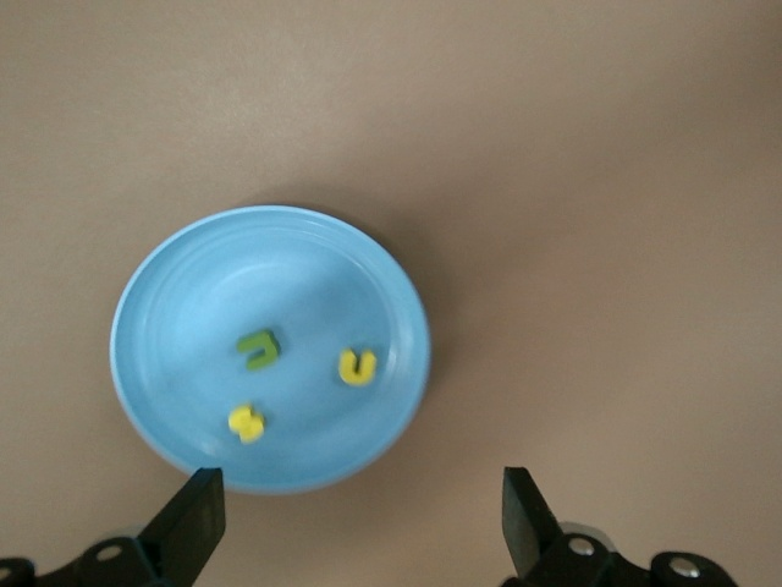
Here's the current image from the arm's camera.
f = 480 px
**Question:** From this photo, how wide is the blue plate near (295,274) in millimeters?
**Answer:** 198

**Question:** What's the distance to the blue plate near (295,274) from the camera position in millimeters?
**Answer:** 308

